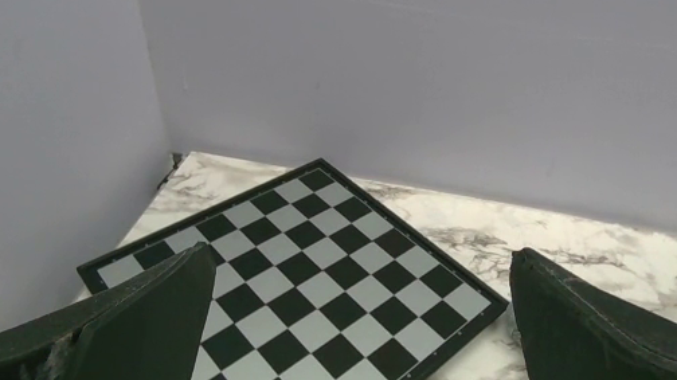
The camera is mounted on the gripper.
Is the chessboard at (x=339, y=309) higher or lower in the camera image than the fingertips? Lower
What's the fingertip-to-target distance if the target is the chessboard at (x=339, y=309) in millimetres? About 385 mm
